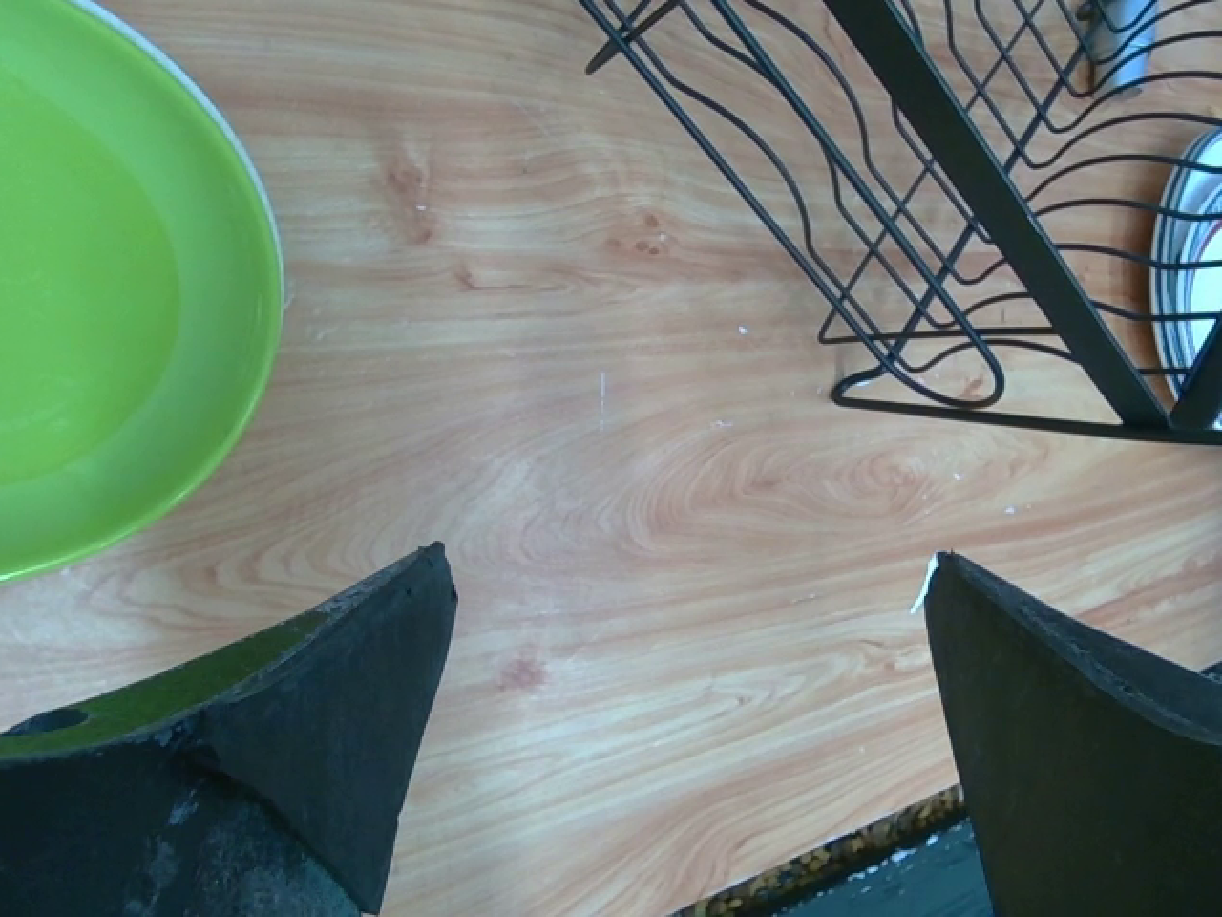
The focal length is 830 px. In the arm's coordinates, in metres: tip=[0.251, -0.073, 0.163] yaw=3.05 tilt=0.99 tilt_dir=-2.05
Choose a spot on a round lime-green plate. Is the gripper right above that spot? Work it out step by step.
Round lime-green plate: at (77, 262)
Going straight down, the gripper lands at: (459, 512)
Gap right in the picture ≈ -0.107 m
Gap up in the picture ≈ 0.070 m
Picture right, in the arm's axes = (cos(yaw), sin(yaw)) = (cos(3.05), sin(3.05)) = (-0.996, 0.091)
Picture up, in the arm's axes = (-sin(yaw), cos(yaw)) = (-0.091, -0.996)
Move = gap right × picture right + gap up × picture up = -0.107 × (-0.996, 0.091) + 0.070 × (-0.091, -0.996) = (0.100, -0.079) m
New position = tip + move = (0.251, -0.073) + (0.100, -0.079) = (0.351, -0.152) m
Distance to move = √(0.100² + (-0.079)²) = 0.127 m
Lined up (within 0.02 m)? 0.127 ≥ 0.02, so no
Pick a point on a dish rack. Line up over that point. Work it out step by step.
Dish rack: at (936, 138)
Going straight down, the gripper lands at: (459, 512)
Gap right in the picture ≈ 0.072 m
Gap up in the picture ≈ 0.096 m
Picture right, in the arm's axes = (cos(yaw), sin(yaw)) = (cos(3.05), sin(3.05)) = (-0.996, 0.091)
Picture up, in the arm's axes = (-sin(yaw), cos(yaw)) = (-0.091, -0.996)
Move = gap right × picture right + gap up × picture up = 0.072 × (-0.996, 0.091) + 0.096 × (-0.091, -0.996) = (-0.080, -0.089) m
New position = tip + move = (0.251, -0.073) + (-0.080, -0.089) = (0.171, -0.162) m
Distance to move = √((-0.080)² + (-0.089)²) = 0.120 m
Lined up before moving (within 0.02 m)? 0.120 ≥ 0.02, so no
